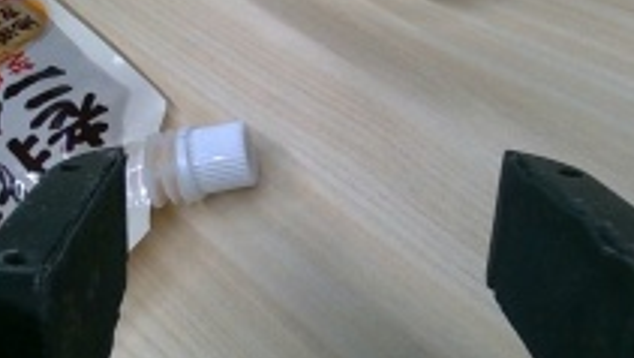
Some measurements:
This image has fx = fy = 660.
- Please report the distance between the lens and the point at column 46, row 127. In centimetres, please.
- 17.4 cm
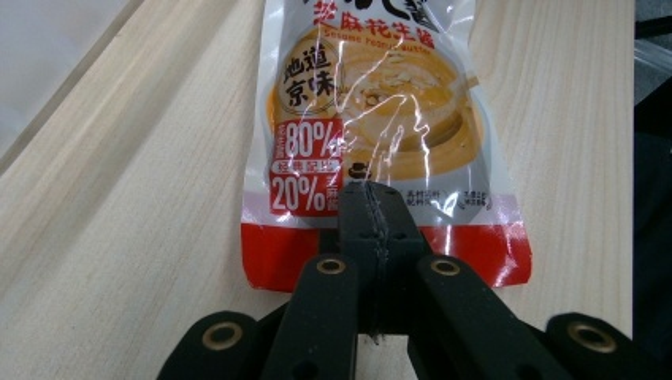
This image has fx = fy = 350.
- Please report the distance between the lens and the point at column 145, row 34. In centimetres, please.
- 12.5 cm
